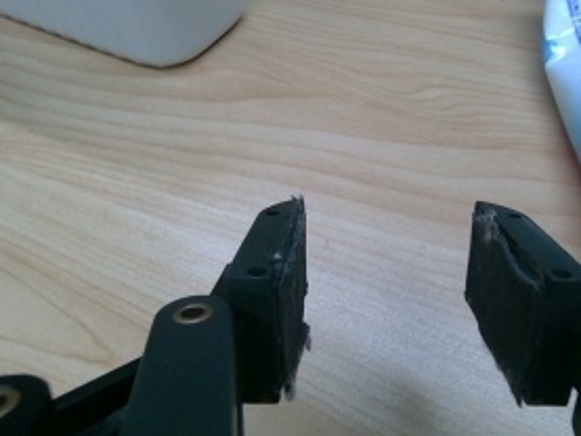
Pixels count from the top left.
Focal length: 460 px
Q1. Using depth, how far is the spot at [546, 279] from the spot at [311, 342]?
[1] 0.050 meters
[2] 0.085 meters
A1. 2

Q2. Using depth, how far is the spot at [45, 110] from the spot at [273, 221]?
[1] 0.163 meters
[2] 0.057 meters
[3] 0.034 meters
[4] 0.096 meters
A2. 1

Q3. Using depth, how far is the spot at [426, 380] from the spot at [250, 321]?
[1] 0.517 meters
[2] 0.275 meters
[3] 0.146 meters
[4] 0.078 meters
A3. 4

Q4. What's the distance to the spot at [311, 342] from the camera position?
[1] 0.620 meters
[2] 0.377 meters
[3] 0.229 meters
[4] 0.139 meters
A4. 4

